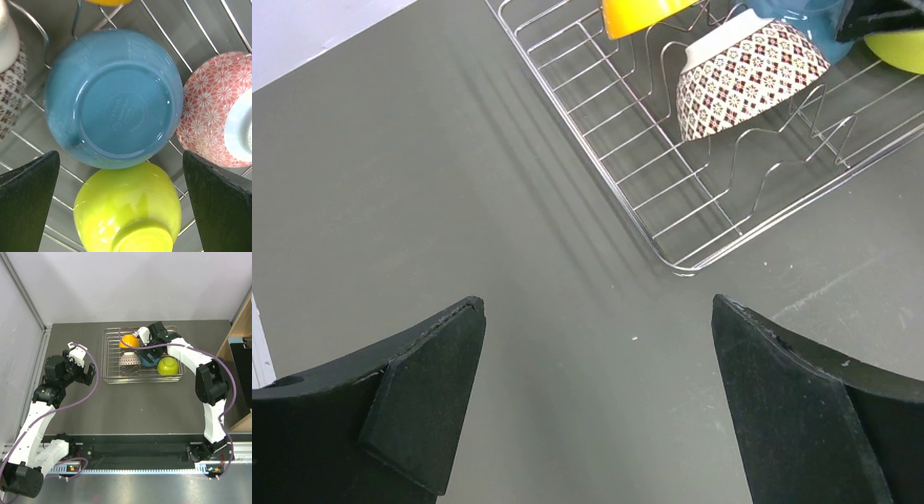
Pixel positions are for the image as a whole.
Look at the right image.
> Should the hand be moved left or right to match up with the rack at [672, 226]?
My answer: right.
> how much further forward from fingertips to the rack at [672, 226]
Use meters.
0.178 meters in the pointing direction.
